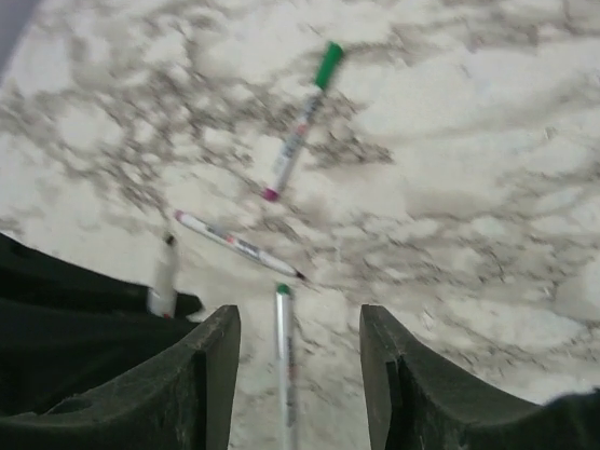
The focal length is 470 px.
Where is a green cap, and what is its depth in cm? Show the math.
Location: (333, 53)
Opposite edges: (319, 88), (337, 45)
Size in pixels = √((337 − 319)² + (88 − 45)²) = 47 px
True size ≈ 3.8 cm
Distance from the camera = focal length × true size / size in pixels = 470 × 3.8 / 47 = 38.0 cm
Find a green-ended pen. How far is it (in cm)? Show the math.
Location: (283, 167)
Opposite edges: (268, 200), (337, 44)
Size in pixels = √((337 − 268)² + (200 − 44)²) = 171 px
True size ≈ 13.9 cm
Distance from the camera = focal length × true size / size in pixels = 470 × 13.9 / 171 = 38.2 cm
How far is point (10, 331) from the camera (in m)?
0.156
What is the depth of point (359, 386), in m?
0.302
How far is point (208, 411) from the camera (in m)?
0.106
